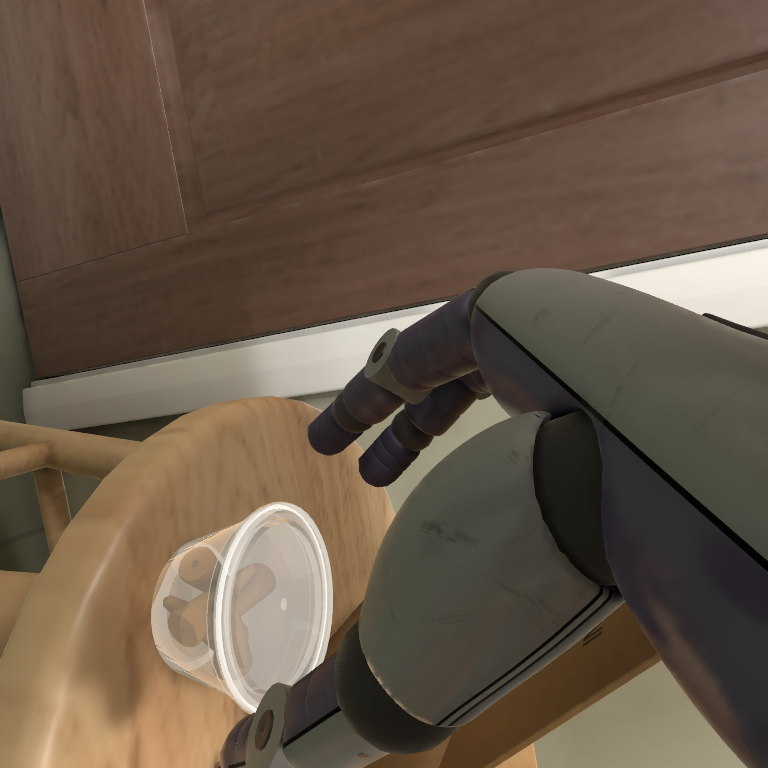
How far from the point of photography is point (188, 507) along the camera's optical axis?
21.8 cm

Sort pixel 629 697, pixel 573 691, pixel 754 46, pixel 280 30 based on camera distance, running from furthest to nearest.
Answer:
pixel 280 30
pixel 629 697
pixel 754 46
pixel 573 691

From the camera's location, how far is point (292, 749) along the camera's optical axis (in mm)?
117

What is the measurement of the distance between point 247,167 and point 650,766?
596 mm

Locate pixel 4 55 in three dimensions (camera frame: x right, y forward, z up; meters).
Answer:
(-0.388, 0.623, 0.336)

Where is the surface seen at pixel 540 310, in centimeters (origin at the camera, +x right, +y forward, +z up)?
(2.7, 10.5, 1.3)

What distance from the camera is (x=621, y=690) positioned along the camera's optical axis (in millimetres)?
474

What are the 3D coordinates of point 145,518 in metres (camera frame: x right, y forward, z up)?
(-0.078, 0.198, -0.044)

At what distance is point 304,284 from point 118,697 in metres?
0.395

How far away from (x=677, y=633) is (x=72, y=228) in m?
0.680

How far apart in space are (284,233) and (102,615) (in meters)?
0.407

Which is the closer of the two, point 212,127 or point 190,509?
point 190,509

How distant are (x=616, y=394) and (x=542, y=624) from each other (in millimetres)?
33

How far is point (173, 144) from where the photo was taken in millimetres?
564

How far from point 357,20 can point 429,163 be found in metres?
0.132

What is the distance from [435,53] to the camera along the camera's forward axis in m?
0.472

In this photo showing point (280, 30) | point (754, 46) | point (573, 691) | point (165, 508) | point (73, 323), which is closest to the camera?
point (573, 691)

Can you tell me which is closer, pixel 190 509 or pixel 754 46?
pixel 190 509

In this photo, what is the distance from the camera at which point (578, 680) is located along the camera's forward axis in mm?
168

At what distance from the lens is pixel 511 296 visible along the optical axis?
0.116 metres

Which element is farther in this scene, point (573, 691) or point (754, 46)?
point (754, 46)

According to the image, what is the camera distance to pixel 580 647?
18.5 cm

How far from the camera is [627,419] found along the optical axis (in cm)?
7.4
